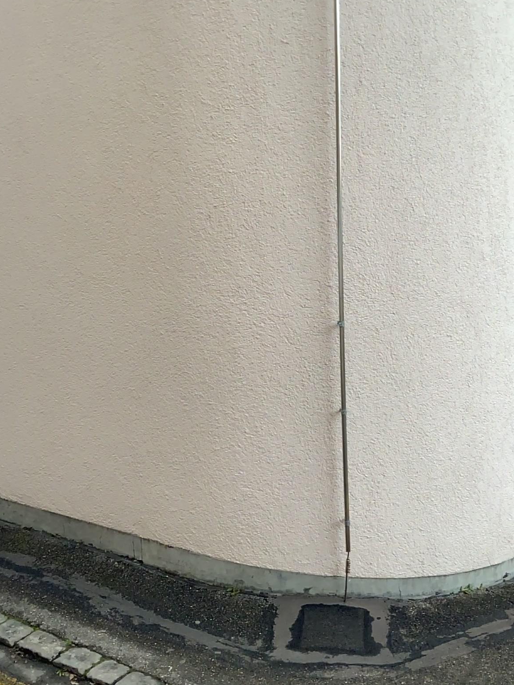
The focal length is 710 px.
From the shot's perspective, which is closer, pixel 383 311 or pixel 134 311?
pixel 383 311

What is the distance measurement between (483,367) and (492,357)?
0.31 feet

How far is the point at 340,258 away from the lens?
10.3ft

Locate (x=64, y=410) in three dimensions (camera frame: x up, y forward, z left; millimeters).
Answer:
(-362, 3837, 1028)

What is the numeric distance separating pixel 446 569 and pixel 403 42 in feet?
8.31

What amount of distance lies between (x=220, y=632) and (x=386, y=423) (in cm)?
117

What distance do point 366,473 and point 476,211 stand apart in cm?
139

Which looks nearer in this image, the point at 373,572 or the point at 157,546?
the point at 373,572

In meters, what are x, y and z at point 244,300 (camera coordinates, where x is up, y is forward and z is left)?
(0.19, 3.25, 0.06)

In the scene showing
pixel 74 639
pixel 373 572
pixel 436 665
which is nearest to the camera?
pixel 436 665

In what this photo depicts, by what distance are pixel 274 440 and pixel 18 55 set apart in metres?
2.44

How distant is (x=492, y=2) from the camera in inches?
135

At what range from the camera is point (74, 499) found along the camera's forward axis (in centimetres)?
387

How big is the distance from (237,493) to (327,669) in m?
0.88

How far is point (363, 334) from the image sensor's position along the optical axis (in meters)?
3.21

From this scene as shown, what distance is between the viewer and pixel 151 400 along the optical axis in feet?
11.5

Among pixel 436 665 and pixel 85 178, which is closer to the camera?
pixel 436 665

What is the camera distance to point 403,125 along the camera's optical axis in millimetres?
3189

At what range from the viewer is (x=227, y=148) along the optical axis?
3187mm

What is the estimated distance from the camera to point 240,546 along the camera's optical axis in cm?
342

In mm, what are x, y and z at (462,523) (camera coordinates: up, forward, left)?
(-900, 3530, -1028)

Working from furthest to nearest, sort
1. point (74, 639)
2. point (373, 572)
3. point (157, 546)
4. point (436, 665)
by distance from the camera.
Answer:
point (157, 546) > point (373, 572) > point (74, 639) > point (436, 665)

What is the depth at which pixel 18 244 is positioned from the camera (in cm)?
390
